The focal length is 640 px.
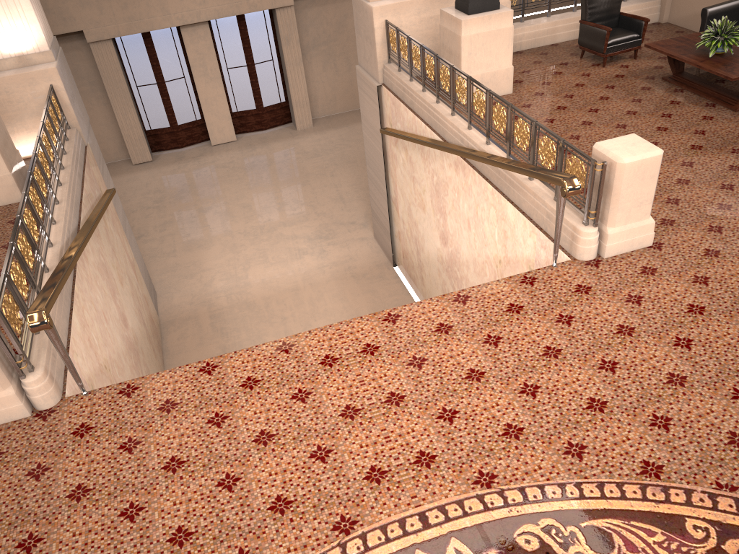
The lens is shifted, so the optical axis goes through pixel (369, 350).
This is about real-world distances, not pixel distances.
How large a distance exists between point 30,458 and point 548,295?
148 inches

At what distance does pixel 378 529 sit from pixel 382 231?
7917 mm

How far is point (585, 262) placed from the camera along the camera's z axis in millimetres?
5080

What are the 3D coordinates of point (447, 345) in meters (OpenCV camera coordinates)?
(0.55, -0.03, 4.49)

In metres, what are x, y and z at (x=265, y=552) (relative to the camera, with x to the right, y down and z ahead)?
(-0.55, 1.07, 3.38)

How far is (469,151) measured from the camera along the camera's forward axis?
19.9 ft

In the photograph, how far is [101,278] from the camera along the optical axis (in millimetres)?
6759

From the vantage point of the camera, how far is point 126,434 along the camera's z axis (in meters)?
4.14

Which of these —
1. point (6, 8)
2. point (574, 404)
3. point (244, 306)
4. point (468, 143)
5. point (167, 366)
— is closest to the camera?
point (574, 404)

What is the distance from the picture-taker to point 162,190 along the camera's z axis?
13.9 meters

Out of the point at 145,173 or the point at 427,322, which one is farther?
the point at 145,173

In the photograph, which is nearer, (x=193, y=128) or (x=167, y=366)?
(x=167, y=366)

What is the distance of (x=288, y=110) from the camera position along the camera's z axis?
15821 mm

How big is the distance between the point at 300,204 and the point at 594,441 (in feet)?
32.9

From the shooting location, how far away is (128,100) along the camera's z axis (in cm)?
1414

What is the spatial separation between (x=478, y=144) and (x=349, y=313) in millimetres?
4013

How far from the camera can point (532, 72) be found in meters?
8.52

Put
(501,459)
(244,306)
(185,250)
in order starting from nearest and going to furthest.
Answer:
(501,459) < (244,306) < (185,250)

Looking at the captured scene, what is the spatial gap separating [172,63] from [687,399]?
14021 millimetres

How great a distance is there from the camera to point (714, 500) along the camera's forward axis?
3.35 meters

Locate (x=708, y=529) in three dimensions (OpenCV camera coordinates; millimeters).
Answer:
(1721, 910, 3230)

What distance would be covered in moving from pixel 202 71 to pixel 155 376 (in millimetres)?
11963

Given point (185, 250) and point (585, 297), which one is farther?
point (185, 250)
